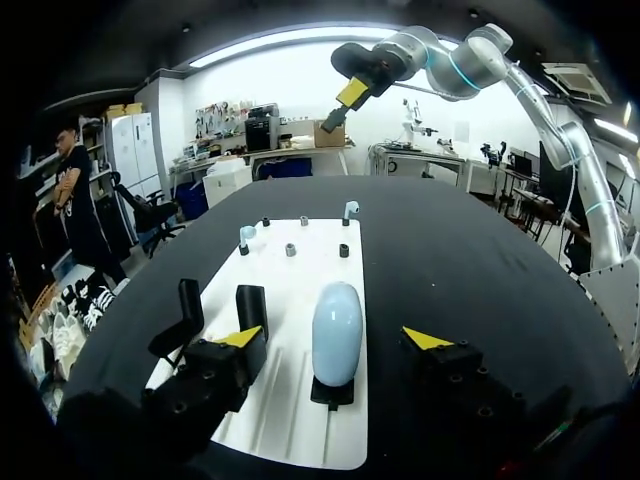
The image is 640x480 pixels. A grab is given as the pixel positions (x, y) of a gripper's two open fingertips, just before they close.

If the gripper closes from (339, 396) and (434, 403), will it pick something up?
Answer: No

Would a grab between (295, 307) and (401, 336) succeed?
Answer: Yes

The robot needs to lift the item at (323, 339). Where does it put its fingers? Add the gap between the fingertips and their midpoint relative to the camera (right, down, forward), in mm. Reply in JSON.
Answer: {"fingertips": [[294, 348], [380, 356]], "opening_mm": 45, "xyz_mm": [1, 53, 100]}

